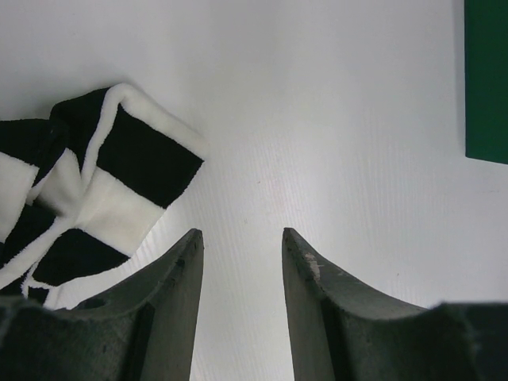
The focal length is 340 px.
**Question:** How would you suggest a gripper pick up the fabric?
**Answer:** Pinch a raised fold and lift gently.

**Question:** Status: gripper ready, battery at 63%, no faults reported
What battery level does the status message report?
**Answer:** 63%

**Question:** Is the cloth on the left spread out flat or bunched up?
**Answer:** The cloth is bunched up and folded over itself.

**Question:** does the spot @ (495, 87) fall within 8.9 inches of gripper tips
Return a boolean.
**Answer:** false

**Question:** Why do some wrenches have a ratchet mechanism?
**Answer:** It lets you keep turning a fastener without lifting the wrench off and repositioning it after each swing.

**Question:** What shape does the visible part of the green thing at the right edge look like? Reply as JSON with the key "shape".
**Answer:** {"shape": "rectangle"}

